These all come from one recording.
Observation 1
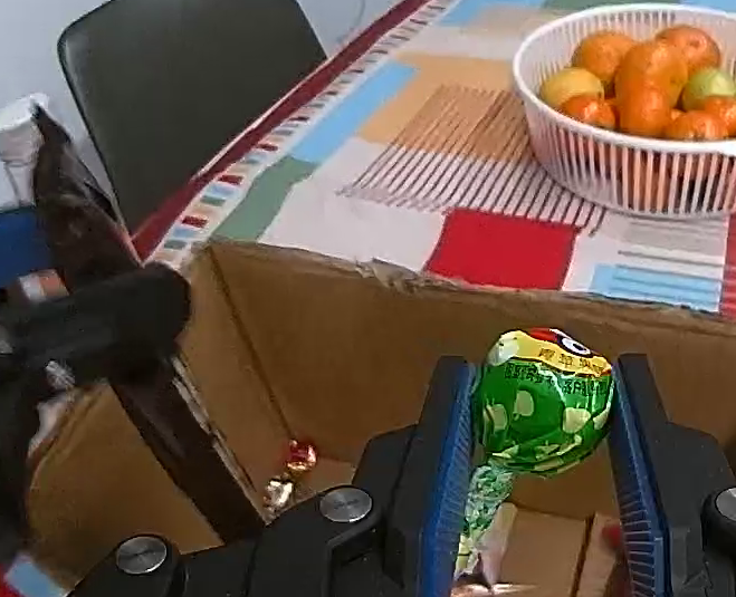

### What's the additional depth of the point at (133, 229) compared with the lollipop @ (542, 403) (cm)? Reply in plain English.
Around 71.3 cm deeper.

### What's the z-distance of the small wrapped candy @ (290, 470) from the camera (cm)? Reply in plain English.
The depth is 34.7 cm.

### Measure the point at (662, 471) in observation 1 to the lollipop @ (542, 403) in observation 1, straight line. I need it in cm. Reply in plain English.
It comes to 2.5 cm.

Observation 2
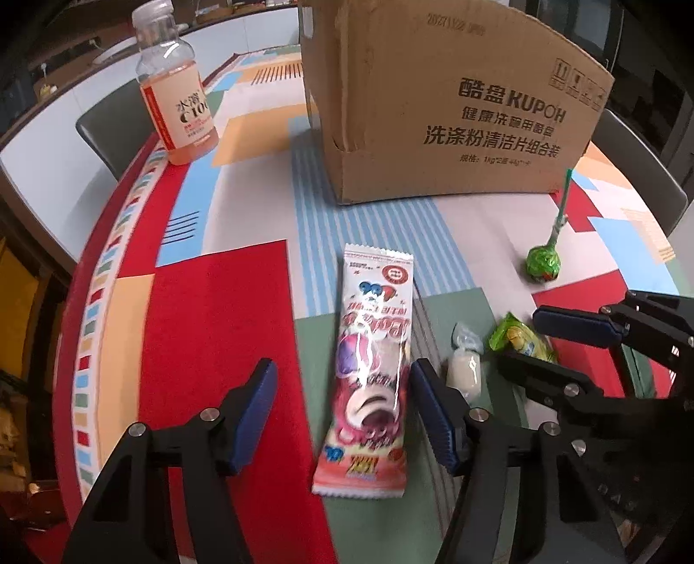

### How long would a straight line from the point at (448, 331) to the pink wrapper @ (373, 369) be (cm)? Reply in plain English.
I get 4.9 cm.

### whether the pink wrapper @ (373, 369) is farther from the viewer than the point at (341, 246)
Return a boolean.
False

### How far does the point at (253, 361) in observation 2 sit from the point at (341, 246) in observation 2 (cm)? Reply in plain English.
About 8.4 cm, straight-line.

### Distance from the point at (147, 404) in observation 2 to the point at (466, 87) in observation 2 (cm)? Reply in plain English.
Just about 24.9 cm.

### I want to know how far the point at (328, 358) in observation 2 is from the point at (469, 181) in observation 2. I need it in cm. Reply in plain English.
It's about 15.8 cm.

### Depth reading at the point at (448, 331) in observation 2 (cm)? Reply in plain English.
It's 13.4 cm away.

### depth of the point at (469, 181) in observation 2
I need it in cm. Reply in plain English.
It's about 16.9 cm away.

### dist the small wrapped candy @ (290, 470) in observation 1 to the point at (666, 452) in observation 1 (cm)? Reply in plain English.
Somewhere around 28.1 cm.

